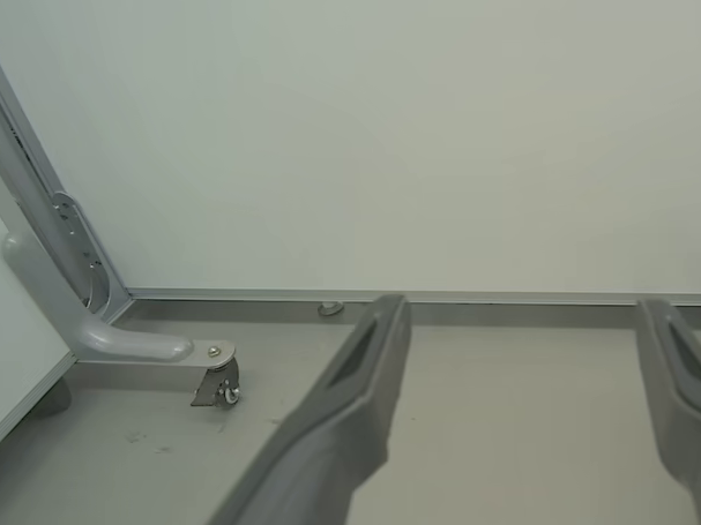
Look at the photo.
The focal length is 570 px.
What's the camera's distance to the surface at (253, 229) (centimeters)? 82 centimeters
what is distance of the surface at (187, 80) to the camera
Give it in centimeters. 71 centimeters
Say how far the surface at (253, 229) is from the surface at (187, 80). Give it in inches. 8 inches
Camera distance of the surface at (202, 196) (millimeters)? 808 millimeters
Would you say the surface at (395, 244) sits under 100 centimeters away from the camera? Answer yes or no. yes
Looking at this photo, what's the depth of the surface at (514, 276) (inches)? 29 inches
